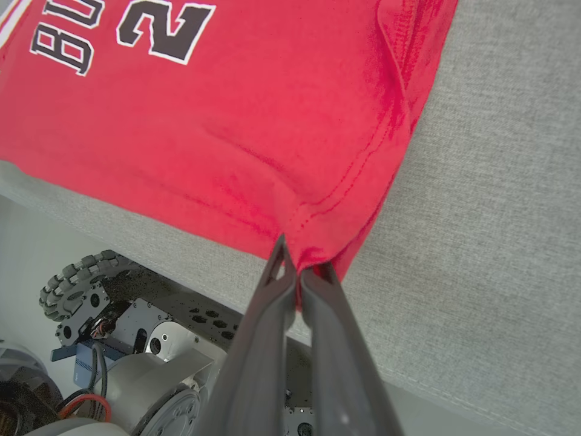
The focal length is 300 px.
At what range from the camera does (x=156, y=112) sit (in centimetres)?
19.8

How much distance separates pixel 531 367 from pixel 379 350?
0.072 m

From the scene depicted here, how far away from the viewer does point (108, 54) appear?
0.707 feet

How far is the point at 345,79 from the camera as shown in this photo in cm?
16.3

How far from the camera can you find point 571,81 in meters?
0.133

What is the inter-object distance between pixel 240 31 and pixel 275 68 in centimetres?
3.5

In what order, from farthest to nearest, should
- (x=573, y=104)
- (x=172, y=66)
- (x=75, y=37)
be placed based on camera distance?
1. (x=75, y=37)
2. (x=172, y=66)
3. (x=573, y=104)

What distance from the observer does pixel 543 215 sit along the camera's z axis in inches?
5.45

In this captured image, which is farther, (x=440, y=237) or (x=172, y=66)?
(x=172, y=66)

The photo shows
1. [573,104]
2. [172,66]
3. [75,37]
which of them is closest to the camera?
[573,104]

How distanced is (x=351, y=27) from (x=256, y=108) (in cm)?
6.8

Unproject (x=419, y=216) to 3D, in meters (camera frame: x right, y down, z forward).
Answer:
(0.068, -0.001, 0.158)

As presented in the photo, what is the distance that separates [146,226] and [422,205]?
0.650 feet

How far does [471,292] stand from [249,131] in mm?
149

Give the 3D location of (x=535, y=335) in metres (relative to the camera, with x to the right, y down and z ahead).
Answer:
(0.118, 0.057, 0.141)

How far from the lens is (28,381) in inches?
12.00

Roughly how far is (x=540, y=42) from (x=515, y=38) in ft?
0.036

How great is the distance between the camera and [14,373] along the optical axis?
11.49 inches

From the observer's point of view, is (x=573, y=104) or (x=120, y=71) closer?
(x=573, y=104)

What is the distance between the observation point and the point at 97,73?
0.219 m

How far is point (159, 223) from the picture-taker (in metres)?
0.227

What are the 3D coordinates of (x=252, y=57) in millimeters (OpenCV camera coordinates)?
(-23, -98, 179)
